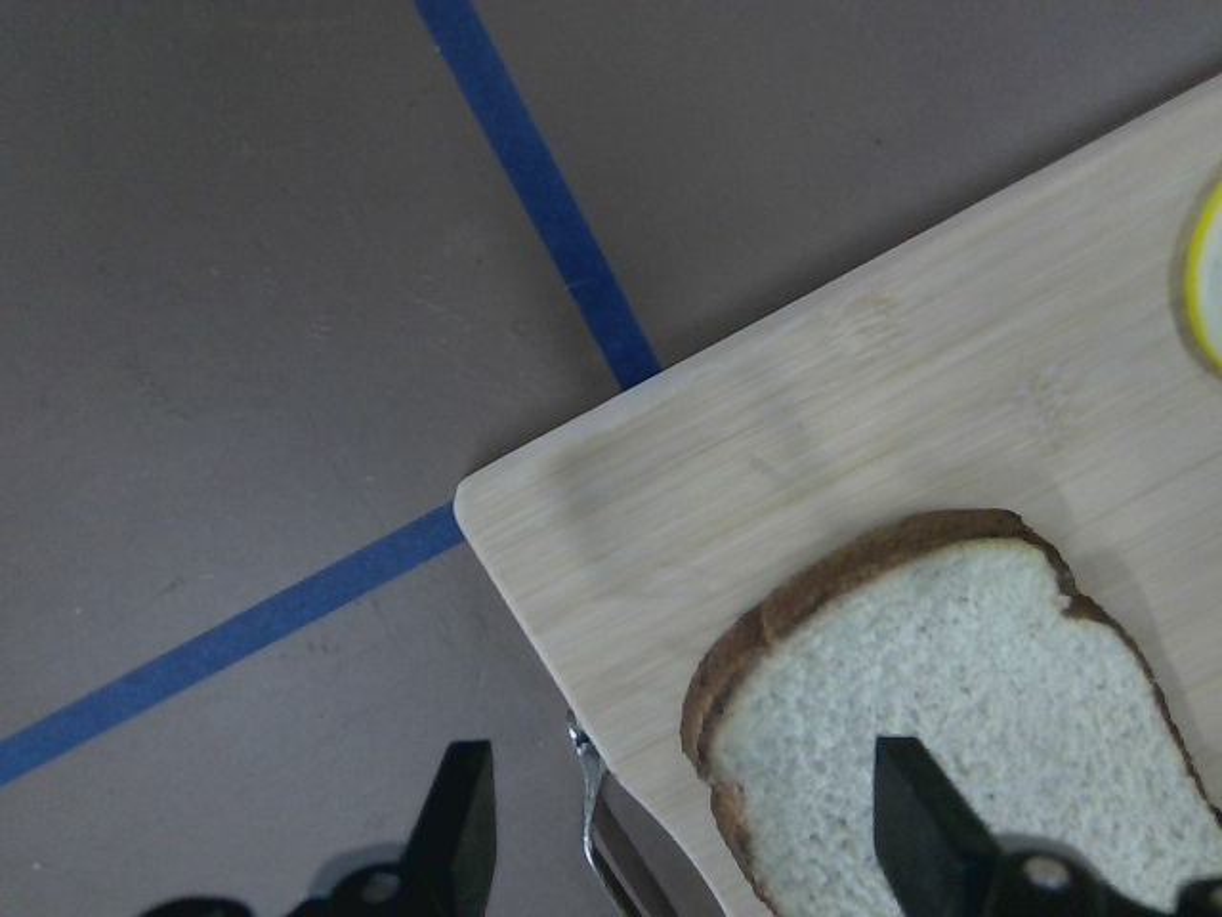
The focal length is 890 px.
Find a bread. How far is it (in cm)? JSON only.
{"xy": [948, 631], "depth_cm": 18.8}
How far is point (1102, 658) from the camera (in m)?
0.191
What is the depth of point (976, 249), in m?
0.180
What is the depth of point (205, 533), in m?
0.197
